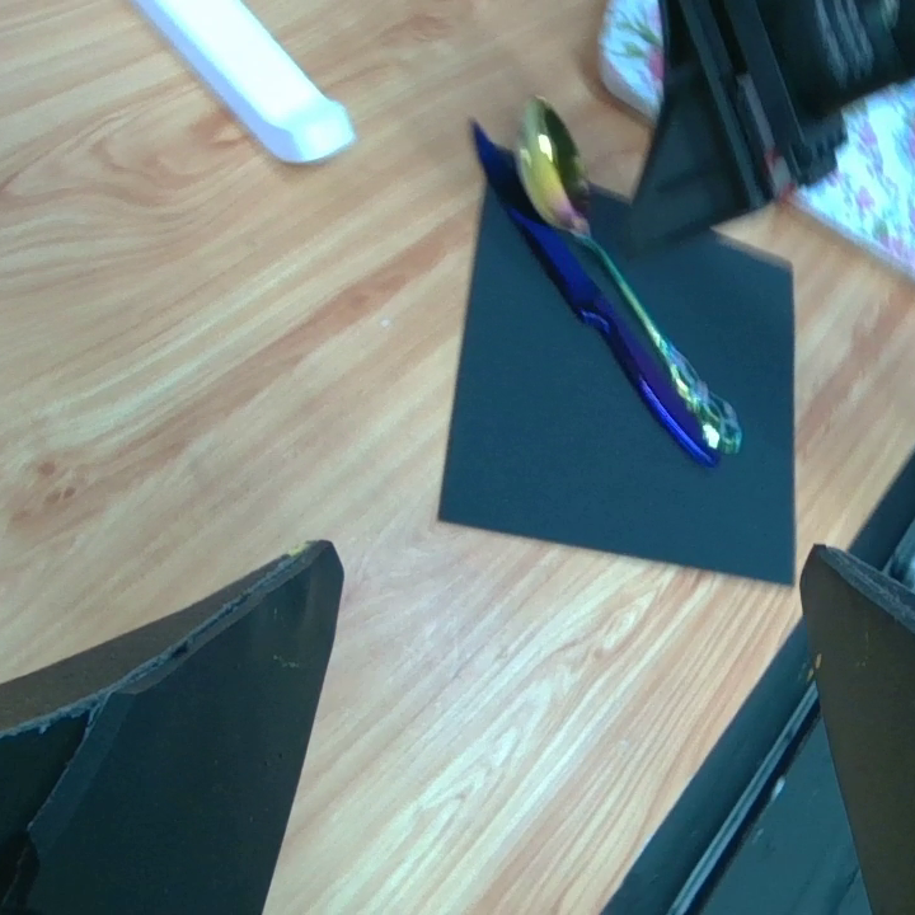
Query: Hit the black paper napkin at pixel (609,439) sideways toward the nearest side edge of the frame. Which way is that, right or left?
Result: Right.
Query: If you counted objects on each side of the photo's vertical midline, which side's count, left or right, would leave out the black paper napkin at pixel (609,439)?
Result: Left.
